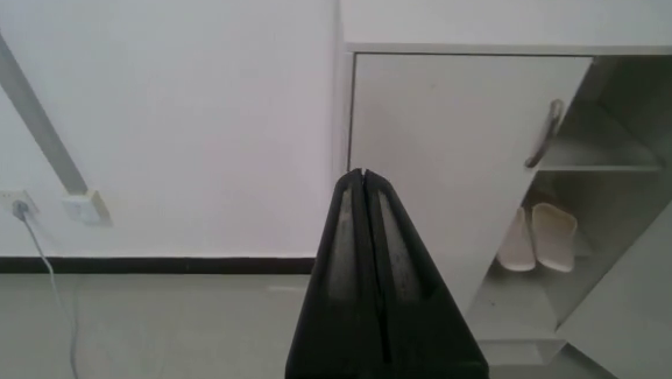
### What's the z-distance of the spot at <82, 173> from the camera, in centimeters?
92.2 cm

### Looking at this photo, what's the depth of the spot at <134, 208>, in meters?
1.006 m

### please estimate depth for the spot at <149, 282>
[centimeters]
115.9 cm

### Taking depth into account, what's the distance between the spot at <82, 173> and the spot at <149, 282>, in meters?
0.408 m

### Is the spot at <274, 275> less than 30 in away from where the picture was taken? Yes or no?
No

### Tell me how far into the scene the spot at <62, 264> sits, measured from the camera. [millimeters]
1143 mm

